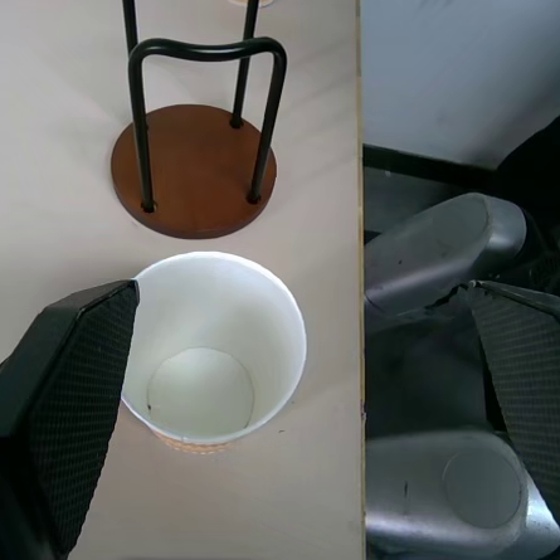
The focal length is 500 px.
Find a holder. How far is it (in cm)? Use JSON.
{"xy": [195, 195], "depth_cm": 29.8}
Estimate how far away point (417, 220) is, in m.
0.51
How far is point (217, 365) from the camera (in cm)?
25.4
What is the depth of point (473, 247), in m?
0.45
